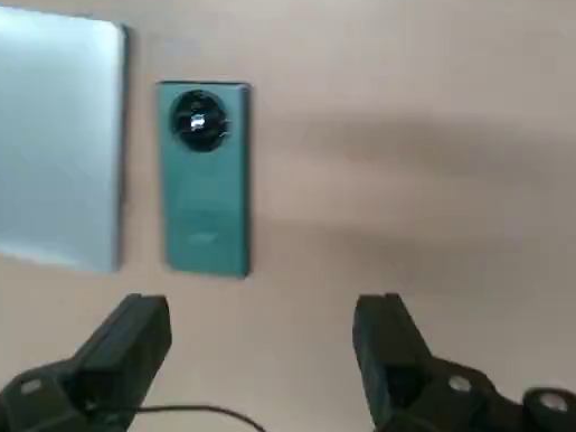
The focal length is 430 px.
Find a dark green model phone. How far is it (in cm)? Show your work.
Position in the image: (204, 181)
Opposite edges: (204, 82), (204, 273)
Apparent span = 273 - 82 = 191 px
True span ≈ 15.2 cm
Distance from the camera = focal length · true span / apparent span = 430 · 15.2 / 191 = 34.2 cm
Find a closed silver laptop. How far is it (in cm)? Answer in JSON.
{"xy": [22, 175], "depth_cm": 36.1}
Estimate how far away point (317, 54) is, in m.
0.304
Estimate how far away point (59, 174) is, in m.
0.354
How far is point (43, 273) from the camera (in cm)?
38.9
